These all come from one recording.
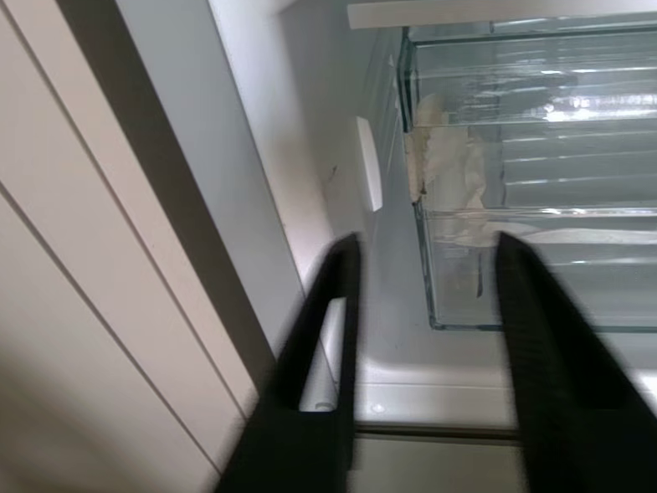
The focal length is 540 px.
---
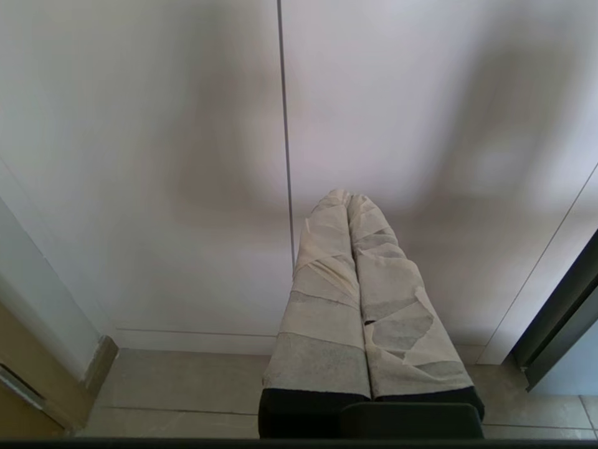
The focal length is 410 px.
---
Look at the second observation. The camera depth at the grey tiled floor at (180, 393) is 40.8 inches.
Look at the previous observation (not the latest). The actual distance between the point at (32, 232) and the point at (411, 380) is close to 7.6 inches.
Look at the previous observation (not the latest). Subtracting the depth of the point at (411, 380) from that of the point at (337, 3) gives -4.0 inches.
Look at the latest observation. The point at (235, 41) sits 19.6 inches from the camera.
